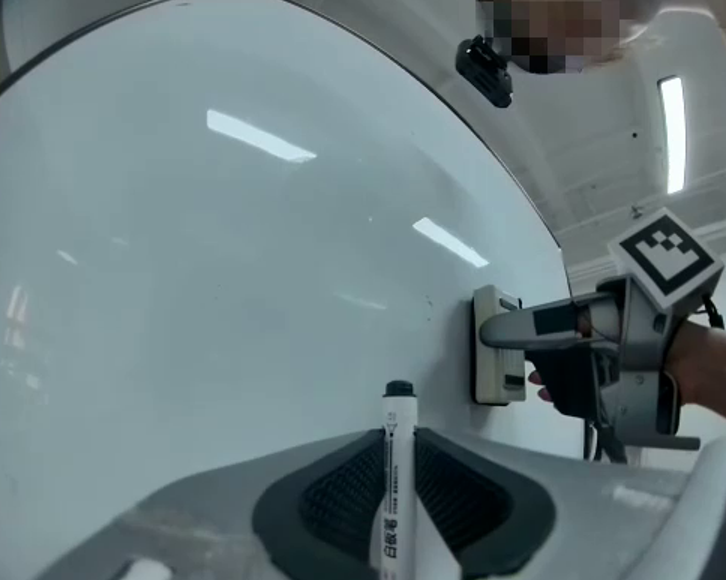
Taking depth into account, what's the distance between the point at column 378, row 300 and the point at column 218, row 453? (Unit: centimetres)
12.8
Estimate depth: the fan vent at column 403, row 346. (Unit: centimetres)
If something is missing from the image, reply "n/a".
n/a
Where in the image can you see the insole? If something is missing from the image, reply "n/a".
n/a
What's the straight distance from the point at column 437, row 243 over to the point at column 315, row 364? (Unit: centimetres)
16.6
